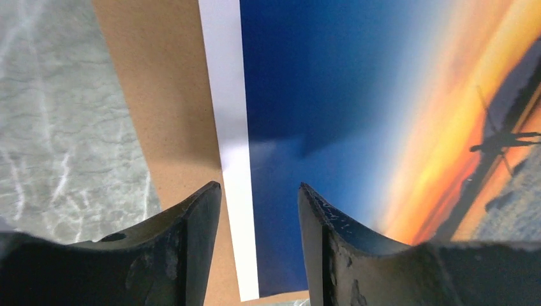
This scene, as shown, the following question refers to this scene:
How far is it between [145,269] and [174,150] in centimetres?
10.2

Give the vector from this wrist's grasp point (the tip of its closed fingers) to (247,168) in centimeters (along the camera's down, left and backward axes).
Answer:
(-0.9, 0.7, -1.7)

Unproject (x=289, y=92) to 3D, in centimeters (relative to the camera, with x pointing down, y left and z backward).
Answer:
(-3.2, -1.0, -14.0)

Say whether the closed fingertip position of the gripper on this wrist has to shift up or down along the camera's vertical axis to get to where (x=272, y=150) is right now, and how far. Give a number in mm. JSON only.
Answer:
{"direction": "up", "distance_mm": 20}

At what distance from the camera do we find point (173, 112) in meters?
0.14

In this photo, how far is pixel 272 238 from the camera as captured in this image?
0.677 ft

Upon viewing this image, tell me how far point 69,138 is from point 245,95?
3.77 inches

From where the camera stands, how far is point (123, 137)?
147 mm

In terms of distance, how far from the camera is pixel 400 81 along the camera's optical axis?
5.62 inches

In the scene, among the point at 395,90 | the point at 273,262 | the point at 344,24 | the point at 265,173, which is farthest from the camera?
the point at 273,262

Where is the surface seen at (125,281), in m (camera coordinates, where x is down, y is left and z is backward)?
(0.025, 0.028, -0.053)

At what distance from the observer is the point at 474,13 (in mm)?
126

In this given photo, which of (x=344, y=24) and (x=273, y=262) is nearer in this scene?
(x=344, y=24)

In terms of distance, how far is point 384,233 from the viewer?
0.22 metres

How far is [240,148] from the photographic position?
0.16 meters

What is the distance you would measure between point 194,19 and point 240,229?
13.8cm

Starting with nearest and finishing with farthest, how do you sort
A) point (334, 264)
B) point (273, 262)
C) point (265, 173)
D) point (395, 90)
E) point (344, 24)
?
point (334, 264), point (344, 24), point (395, 90), point (265, 173), point (273, 262)

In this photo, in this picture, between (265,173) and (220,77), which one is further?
(265,173)

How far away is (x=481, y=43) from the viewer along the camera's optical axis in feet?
0.44

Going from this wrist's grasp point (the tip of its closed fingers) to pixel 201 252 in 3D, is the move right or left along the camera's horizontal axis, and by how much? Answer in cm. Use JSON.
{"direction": "left", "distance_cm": 2.0}

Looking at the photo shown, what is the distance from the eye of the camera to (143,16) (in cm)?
11.4

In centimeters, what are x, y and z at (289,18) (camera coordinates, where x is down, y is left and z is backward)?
(-5.9, -0.9, -12.0)

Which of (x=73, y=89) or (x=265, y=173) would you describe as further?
(x=265, y=173)

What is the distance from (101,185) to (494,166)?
25.8cm

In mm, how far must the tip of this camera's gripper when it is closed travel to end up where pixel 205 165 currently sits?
36

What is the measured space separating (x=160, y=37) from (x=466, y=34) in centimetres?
14.3

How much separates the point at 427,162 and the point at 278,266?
5.48 inches
